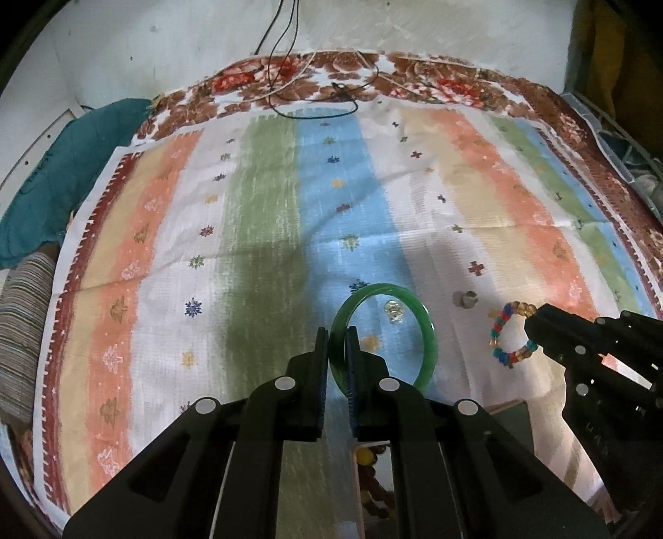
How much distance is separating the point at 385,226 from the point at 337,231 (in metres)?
0.059

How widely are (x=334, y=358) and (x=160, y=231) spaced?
13.79 inches

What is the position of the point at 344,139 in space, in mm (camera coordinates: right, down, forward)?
(16, -243, 416)

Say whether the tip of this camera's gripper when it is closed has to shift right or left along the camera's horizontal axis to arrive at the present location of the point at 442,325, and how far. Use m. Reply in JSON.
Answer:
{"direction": "right", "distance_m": 0.110}

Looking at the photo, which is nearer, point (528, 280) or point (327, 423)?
point (327, 423)

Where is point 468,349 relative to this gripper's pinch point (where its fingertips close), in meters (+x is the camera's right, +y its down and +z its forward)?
(0.136, 0.043, 0.097)

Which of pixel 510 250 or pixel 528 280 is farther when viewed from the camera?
pixel 510 250

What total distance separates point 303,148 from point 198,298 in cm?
30.2

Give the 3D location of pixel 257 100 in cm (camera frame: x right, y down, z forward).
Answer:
(-20.2, -44.4, 52.4)

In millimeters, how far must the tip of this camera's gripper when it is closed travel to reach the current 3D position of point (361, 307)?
131

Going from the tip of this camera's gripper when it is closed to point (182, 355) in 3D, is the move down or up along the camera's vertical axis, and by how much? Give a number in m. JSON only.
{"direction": "down", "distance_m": 0.052}

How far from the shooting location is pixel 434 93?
1.800 ft

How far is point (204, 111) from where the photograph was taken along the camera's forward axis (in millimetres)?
515

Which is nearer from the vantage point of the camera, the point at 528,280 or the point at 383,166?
the point at 528,280

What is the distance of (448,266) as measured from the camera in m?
0.277

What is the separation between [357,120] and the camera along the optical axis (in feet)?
1.491

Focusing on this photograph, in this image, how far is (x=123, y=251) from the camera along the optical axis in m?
0.301

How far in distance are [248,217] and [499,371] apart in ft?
1.172

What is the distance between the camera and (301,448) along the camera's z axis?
183 millimetres

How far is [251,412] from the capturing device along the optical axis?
6.3 cm

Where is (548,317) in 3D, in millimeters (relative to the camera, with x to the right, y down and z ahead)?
(133, 28, 117)

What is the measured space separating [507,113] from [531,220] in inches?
20.28

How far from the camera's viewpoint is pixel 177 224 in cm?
32.3

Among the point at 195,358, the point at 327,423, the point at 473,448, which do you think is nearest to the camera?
the point at 473,448

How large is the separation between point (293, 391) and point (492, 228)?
1.120ft

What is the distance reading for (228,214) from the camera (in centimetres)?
32.8

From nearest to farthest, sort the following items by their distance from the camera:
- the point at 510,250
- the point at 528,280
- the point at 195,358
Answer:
the point at 195,358, the point at 528,280, the point at 510,250
